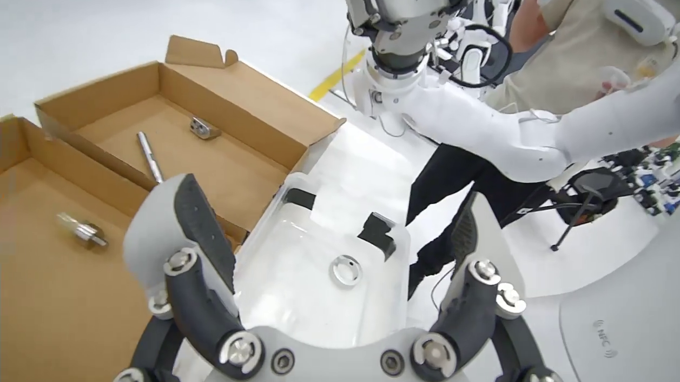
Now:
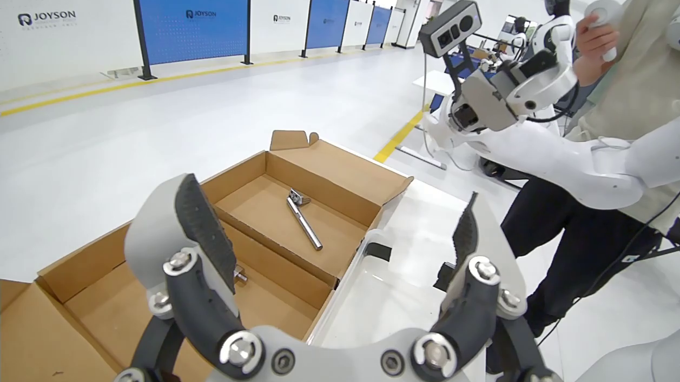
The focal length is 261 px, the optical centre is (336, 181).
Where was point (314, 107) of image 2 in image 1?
[239, 30]
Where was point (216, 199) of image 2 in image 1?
[82, 122]
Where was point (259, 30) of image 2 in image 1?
out of view
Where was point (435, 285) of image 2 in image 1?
[359, 235]
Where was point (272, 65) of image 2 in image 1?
out of view
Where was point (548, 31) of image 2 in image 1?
out of view
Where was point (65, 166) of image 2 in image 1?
out of view
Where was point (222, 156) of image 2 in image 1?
hidden
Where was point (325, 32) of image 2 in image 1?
out of view
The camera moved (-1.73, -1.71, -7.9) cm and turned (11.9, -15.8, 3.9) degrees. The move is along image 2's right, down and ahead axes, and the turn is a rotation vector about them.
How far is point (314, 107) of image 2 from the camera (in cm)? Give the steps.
In image 1: (239, 30)
Lens distortion: small
With the camera's turn undone = (239, 30) rotated by (-11.9, 15.8, -3.9) degrees = (313, 106)
Disparity in x = 313 - 314 = -1 px, too small to triangulate
Depth by eye ≈ 273.4 cm
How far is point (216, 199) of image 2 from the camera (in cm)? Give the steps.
In image 1: (82, 122)
Lens distortion: too large to triangulate
Depth by eye ≈ 53.6 cm
